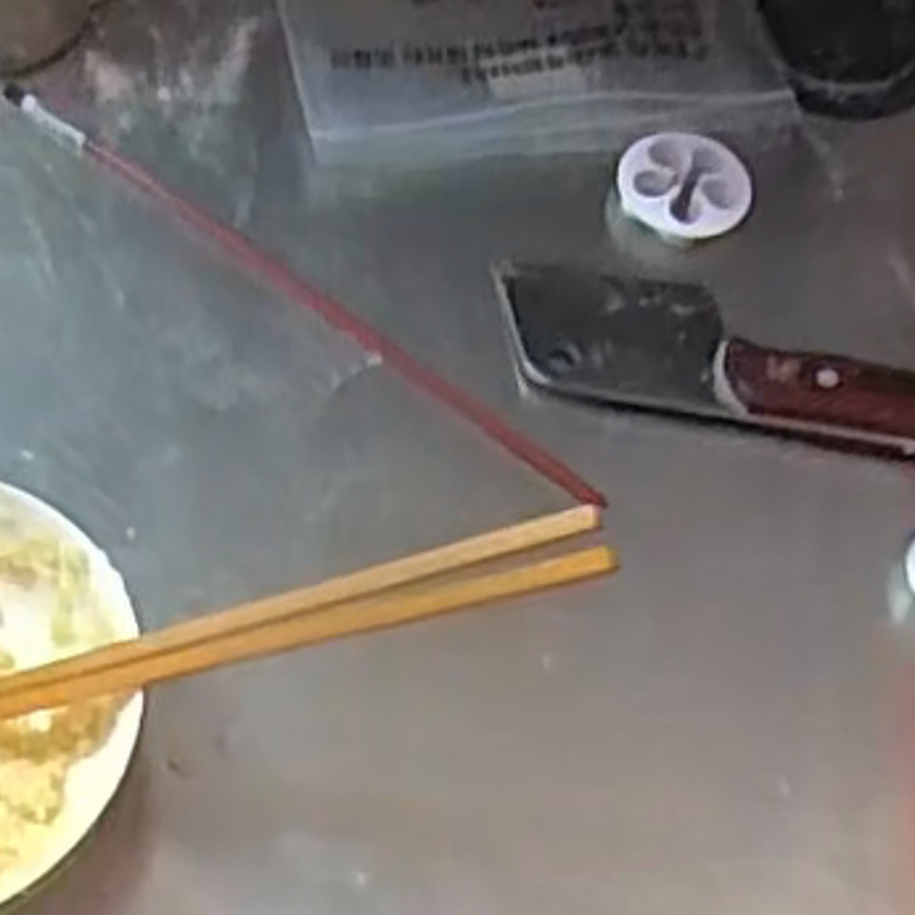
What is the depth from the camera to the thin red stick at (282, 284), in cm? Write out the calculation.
Edges: (3, 85), (605, 504)
Actual size parallel to the image plane: about 26.9 cm
Apparent size = sqrt((605 - 3)^2 + (504 - 85)^2) = 733 px
Focal length: about 1600 px
Depth = focal length * actual size / apparent size = 1600 * 26.9 / 733 = 58.7 cm
